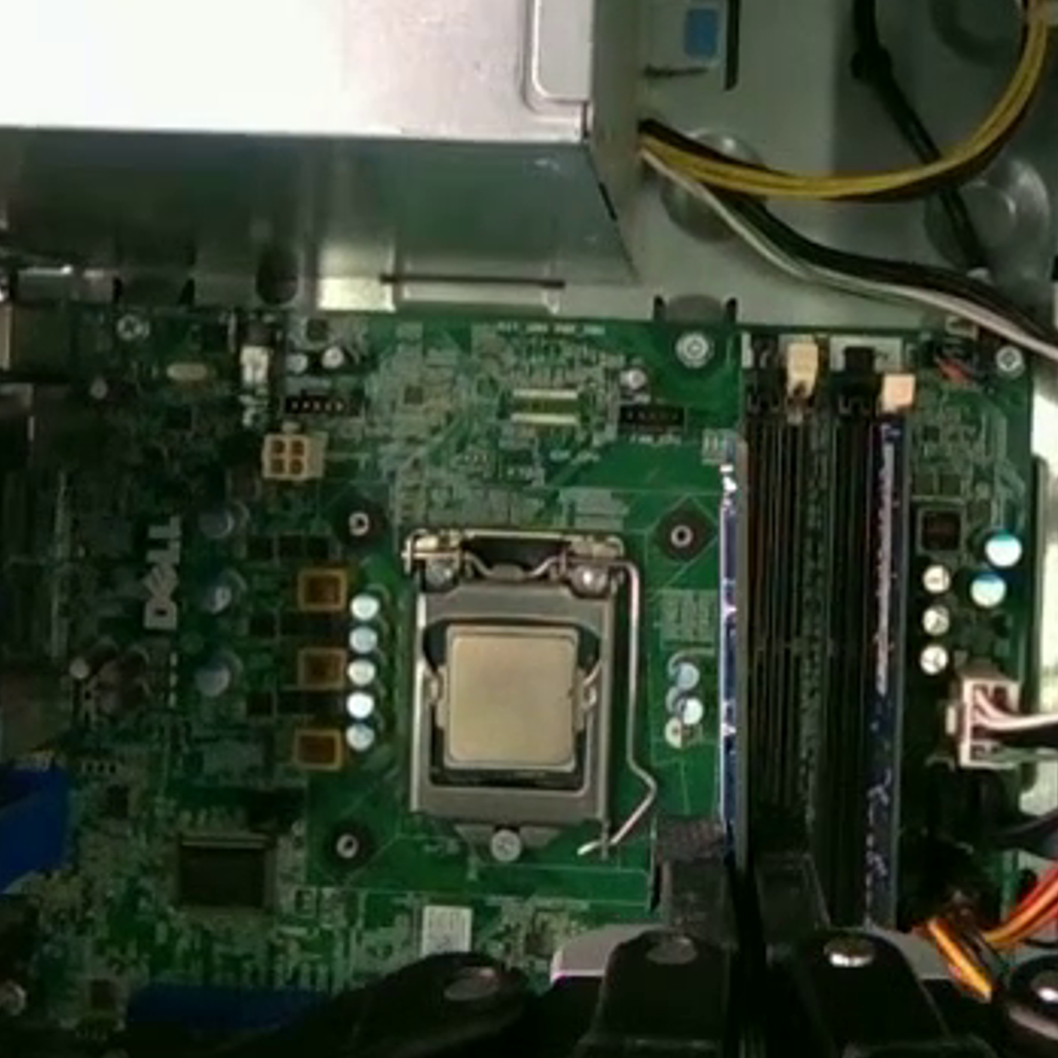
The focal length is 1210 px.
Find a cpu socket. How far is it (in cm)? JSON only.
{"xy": [518, 609], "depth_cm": 27.4}
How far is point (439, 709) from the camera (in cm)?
27.3
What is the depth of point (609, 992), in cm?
10.0
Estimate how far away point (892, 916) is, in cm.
26.3
